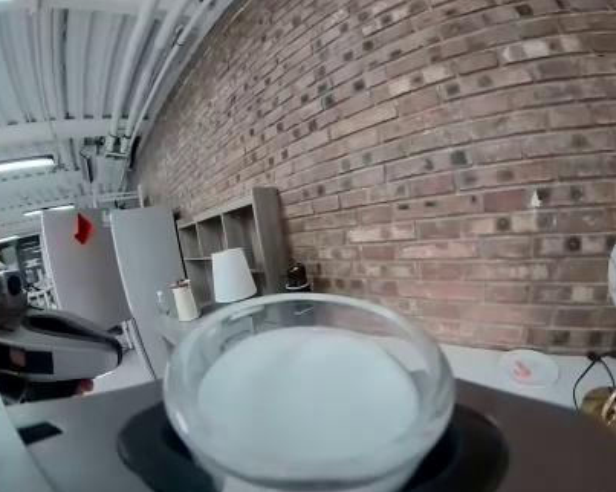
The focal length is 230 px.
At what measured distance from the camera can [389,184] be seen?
64.3 cm

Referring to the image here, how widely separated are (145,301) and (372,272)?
170.3 centimetres

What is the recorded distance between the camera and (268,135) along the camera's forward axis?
942 mm

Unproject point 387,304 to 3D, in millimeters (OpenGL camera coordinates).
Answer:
(258, -190, -714)

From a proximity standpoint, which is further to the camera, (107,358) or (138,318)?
(138,318)

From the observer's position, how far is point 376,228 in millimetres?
697

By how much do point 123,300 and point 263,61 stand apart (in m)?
1.809

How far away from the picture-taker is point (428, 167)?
0.561m

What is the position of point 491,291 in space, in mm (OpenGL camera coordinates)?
(473, -113, -500)

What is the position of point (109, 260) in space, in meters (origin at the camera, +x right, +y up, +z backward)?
(-1.460, -0.097, -1.385)

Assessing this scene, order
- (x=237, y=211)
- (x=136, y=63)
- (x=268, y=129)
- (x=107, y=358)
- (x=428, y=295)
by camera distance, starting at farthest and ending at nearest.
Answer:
(x=136, y=63)
(x=237, y=211)
(x=268, y=129)
(x=428, y=295)
(x=107, y=358)

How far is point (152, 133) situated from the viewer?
2.193 m

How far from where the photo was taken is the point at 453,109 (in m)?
0.484

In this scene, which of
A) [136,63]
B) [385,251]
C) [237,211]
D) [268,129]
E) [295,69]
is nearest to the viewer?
[385,251]

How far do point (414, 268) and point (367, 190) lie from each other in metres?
0.274

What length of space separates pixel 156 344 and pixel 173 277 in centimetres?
56.3

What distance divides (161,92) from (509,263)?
2.880 m

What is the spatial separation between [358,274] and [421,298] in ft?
0.720

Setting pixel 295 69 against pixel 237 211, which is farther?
pixel 237 211

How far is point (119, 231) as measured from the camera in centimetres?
143.3

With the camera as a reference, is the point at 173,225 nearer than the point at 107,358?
No

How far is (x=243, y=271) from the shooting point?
79.9 cm

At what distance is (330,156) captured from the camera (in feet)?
2.484
